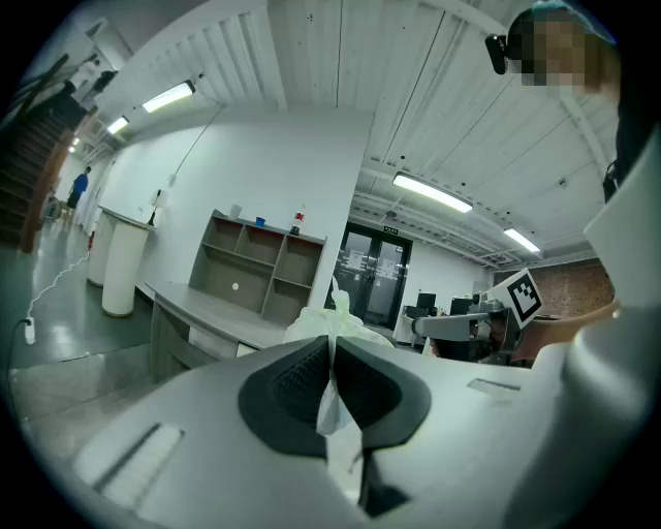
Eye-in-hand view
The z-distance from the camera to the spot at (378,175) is 80.3 inches.
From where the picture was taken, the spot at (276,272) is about 37.4 inches away.
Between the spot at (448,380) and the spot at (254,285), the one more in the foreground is the spot at (448,380).
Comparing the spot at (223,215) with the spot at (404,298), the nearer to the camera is the spot at (223,215).
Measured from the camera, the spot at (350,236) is 147.4 inches away.
